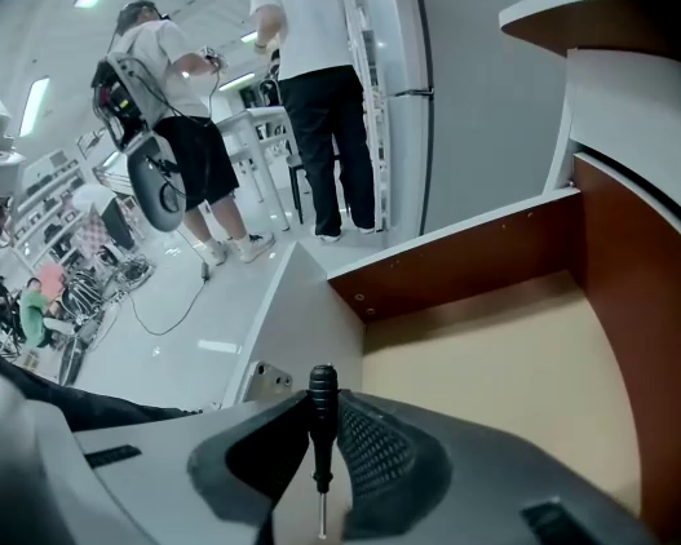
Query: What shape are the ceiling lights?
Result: Long and rectangular
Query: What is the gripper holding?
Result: A small black screwdriver
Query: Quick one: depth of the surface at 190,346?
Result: approx. 29.1 inches
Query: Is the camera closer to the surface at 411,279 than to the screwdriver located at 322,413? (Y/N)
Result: N
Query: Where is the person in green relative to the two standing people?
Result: The person in green is low down in the background, to the left of the two standing people.
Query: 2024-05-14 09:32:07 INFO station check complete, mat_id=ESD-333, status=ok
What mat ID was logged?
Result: ESD-333
